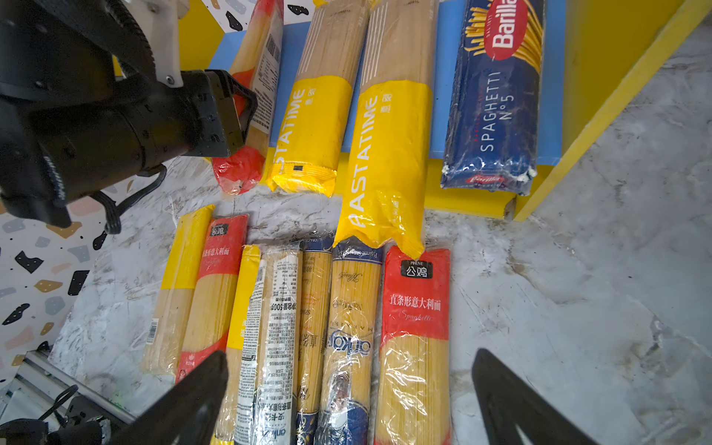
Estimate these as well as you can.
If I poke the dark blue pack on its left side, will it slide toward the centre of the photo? no
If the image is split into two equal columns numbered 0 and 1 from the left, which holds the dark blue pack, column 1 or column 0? column 1
